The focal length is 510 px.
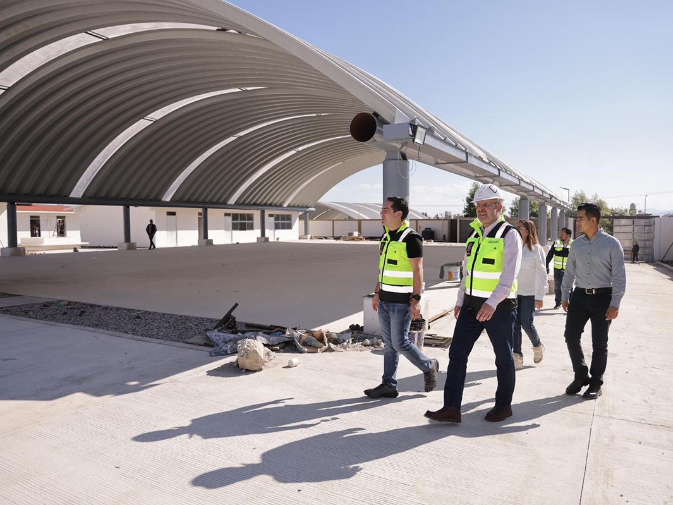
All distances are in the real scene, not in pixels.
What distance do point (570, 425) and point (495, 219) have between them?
1904 mm

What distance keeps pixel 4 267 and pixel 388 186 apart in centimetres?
1767

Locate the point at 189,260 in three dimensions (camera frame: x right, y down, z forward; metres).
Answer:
(-6.83, 0.35, 23.60)

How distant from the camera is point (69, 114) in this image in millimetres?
22820

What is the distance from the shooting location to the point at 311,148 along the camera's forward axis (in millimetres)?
38186

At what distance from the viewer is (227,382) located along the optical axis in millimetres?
5613

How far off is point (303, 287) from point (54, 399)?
908 centimetres

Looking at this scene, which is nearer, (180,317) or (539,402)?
(539,402)

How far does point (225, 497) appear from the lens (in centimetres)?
329

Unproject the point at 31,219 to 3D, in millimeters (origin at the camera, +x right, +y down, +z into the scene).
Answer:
(-23405, -2521, 39015)

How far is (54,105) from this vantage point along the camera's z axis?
21991mm

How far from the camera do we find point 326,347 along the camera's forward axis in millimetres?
7094

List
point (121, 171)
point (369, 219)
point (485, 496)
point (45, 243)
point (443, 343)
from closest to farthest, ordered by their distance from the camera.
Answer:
point (485, 496) < point (443, 343) < point (121, 171) < point (45, 243) < point (369, 219)

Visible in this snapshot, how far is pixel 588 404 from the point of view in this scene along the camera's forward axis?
196 inches

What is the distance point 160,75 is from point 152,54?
5.67ft

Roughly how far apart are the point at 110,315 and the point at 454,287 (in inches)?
349

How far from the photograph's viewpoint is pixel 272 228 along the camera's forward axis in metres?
48.2

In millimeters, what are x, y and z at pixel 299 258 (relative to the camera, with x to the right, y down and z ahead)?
(-1827, 308, 24921)

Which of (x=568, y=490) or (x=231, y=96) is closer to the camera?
(x=568, y=490)

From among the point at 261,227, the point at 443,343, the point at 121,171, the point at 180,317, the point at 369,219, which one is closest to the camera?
the point at 443,343

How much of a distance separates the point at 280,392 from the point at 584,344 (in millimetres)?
4765

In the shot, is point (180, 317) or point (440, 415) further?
point (180, 317)

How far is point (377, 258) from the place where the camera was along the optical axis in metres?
25.7
